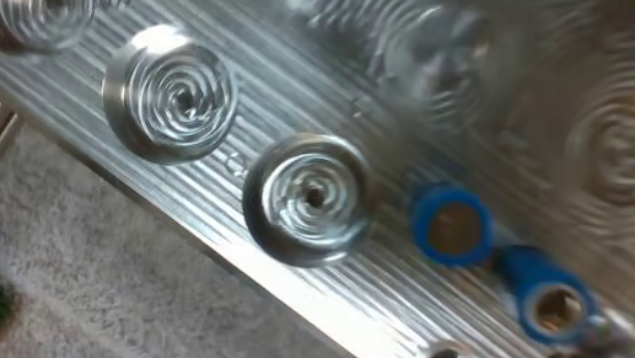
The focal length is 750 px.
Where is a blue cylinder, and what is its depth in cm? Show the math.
Position in the image: (555, 305)
Edge pixels: (494, 263), (586, 332)
Size in pixels = sqrt((586 - 494)**2 + (332 - 263)**2) = 115 px
True size ~ 3.3 cm
Distance from the camera = focal length * true size / size in pixels = 750 * 3.3 / 115 = 21.5 cm
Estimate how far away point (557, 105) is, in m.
0.212
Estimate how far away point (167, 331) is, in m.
0.285
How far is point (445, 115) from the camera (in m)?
0.214
